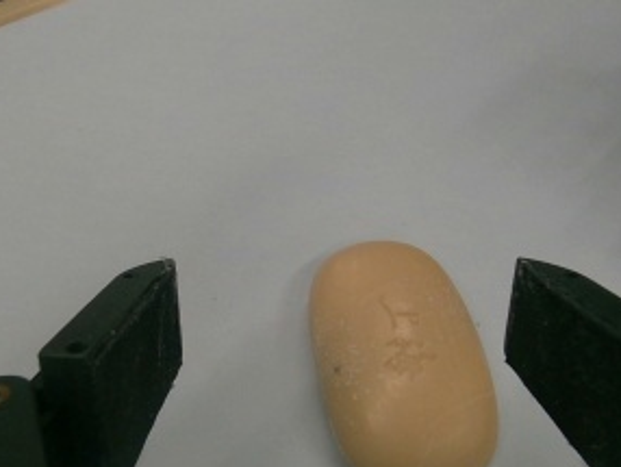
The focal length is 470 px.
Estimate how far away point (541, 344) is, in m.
0.088
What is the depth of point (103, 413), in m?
0.067
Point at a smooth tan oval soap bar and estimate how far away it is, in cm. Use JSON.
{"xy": [398, 352], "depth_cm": 15.3}
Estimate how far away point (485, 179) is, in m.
0.231
